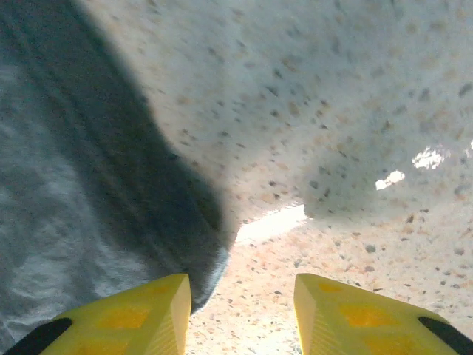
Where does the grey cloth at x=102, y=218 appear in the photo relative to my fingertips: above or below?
Above

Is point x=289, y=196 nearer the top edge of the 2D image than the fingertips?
Yes

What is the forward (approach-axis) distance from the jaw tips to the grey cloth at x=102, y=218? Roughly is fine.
Around 3 cm

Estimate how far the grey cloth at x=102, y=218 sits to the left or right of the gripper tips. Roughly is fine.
6 cm left

